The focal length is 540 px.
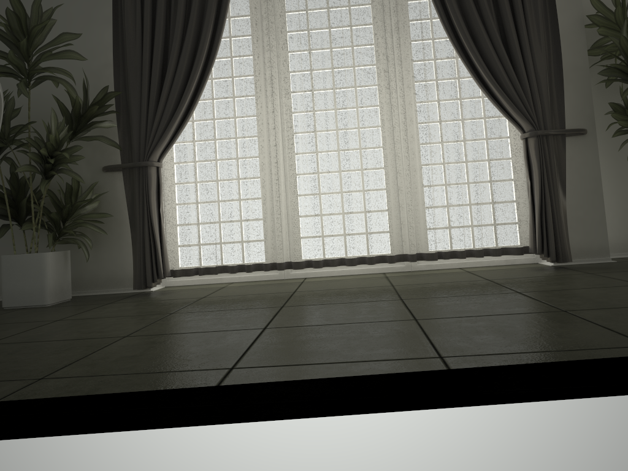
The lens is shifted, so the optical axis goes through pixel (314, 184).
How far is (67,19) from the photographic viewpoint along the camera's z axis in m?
4.32

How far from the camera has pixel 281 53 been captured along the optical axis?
4.10m

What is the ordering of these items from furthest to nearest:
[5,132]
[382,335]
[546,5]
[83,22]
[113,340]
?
[83,22] > [546,5] > [5,132] > [113,340] > [382,335]

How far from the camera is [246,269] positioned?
3.98 meters

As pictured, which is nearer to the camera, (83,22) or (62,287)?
(62,287)

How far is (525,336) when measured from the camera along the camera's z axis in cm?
176

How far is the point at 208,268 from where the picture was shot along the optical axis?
404 cm

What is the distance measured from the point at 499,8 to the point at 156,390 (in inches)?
133

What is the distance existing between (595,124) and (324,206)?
226 cm

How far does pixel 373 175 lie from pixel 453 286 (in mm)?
1183

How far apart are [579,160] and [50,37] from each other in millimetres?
4186

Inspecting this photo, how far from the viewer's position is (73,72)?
14.1ft

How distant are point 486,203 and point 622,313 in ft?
6.49

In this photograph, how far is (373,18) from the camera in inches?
160

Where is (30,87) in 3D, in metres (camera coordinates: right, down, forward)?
(-1.89, -0.65, 3.61)

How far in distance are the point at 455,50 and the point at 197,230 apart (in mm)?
2299

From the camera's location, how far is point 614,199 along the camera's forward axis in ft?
13.9

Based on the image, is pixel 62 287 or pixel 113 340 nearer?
pixel 113 340

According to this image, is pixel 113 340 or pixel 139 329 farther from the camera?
pixel 139 329

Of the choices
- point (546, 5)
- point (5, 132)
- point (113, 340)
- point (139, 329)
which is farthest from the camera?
point (546, 5)

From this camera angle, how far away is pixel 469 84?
397 centimetres

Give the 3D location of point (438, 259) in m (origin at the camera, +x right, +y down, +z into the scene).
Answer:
(0.92, 0.55, 3.99)

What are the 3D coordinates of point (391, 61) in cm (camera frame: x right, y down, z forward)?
(59, -93, 409)
